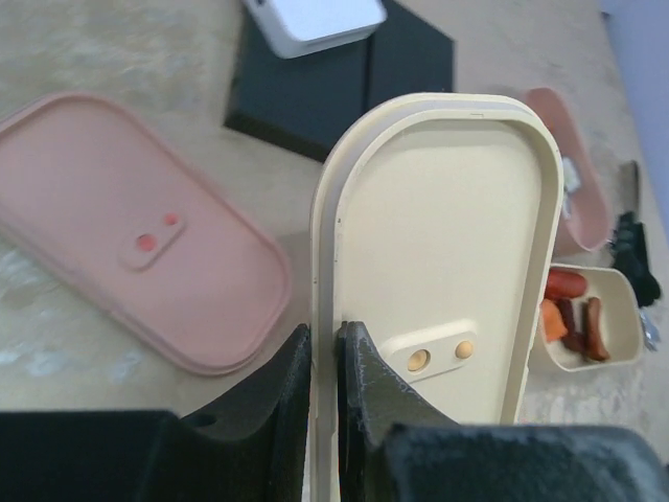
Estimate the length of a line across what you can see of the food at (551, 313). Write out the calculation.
Actual size ≈ 4.1 cm
Endpoints: (549, 300), (557, 339)
Apparent size = √((557 − 549)² + (339 − 300)²) = 40 px
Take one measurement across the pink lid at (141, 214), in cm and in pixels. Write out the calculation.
Actual size ≈ 9.9 cm
Endpoints: (82, 291), (183, 161)
Apparent size = √((183 − 82)² + (291 − 161)²) = 165 px
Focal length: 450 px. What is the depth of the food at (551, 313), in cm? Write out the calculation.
Depth = focal length × actual size / apparent size = 450 × 4.1 / 40 = 46.1 cm
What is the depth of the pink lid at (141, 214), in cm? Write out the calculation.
Depth = focal length × actual size / apparent size = 450 × 9.9 / 165 = 27.0 cm
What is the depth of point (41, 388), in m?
0.221
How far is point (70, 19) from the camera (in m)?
0.271
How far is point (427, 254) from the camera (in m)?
0.151
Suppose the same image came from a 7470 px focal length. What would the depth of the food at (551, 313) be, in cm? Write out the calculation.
Depth = focal length × actual size / apparent size = 7470 × 4.1 / 40 = 765.7 cm
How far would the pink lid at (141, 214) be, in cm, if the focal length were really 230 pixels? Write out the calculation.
Depth = focal length × actual size / apparent size = 230 × 9.9 / 165 = 13.8 cm
